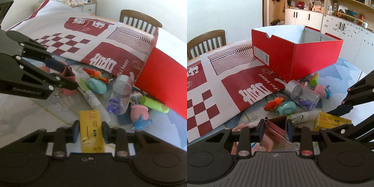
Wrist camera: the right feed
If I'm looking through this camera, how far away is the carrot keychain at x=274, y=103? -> 7.6 in.
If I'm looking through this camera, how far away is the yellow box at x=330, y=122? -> 6.5 in.
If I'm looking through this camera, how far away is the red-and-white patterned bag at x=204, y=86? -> 9.9 in.
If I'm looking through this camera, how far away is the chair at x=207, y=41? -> 33.0 in.
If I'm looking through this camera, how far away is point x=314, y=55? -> 10.4 in.
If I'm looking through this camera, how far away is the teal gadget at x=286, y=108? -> 7.6 in.
